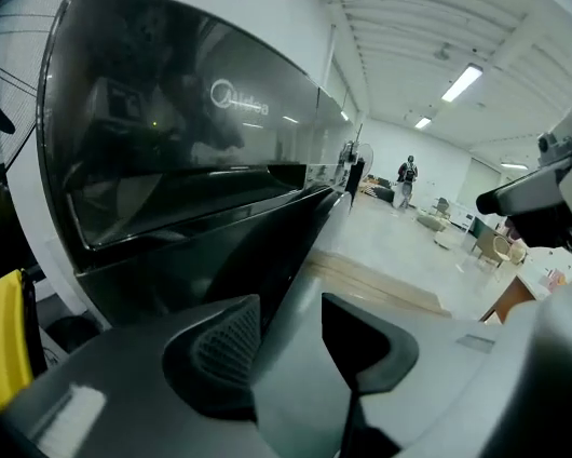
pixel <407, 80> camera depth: 1.8 m
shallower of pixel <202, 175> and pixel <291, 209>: pixel <202, 175>
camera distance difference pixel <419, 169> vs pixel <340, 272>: 2.6 m
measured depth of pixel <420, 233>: 2.7 m
